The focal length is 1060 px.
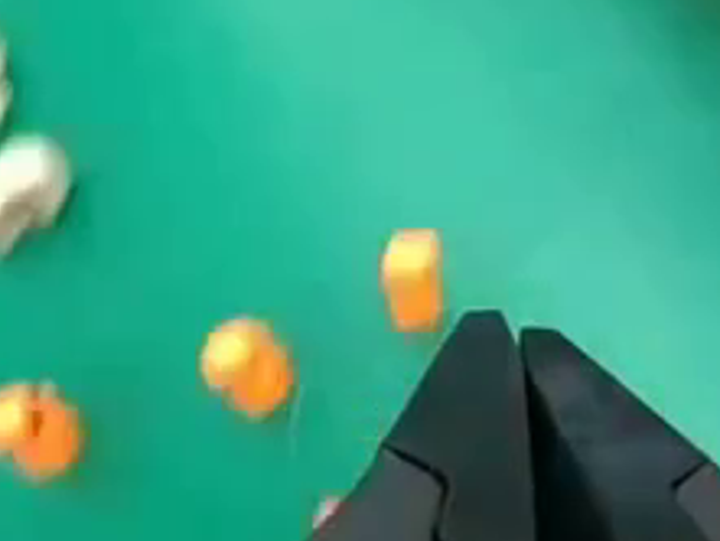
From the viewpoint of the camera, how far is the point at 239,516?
27.2cm

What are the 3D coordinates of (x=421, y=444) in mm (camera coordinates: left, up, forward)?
(-5, -13, 79)

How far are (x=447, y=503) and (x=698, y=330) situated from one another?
0.212m

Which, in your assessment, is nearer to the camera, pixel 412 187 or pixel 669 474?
pixel 669 474

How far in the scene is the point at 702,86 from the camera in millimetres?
289

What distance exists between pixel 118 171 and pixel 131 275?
0.109ft

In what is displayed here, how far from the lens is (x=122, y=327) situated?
296 mm

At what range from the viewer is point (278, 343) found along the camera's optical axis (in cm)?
28.6

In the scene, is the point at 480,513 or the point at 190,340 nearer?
the point at 480,513

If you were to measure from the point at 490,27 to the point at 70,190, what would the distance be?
0.433ft

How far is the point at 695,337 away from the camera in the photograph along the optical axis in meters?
0.265

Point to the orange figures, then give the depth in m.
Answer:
(242,369), 0.254 m

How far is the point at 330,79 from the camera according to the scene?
12.21 inches

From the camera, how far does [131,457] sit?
28.3 cm

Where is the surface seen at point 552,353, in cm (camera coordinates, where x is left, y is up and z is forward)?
(-1.8, -0.8, 9.8)

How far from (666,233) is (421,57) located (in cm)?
8.7

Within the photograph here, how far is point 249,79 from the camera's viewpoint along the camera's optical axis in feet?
1.034
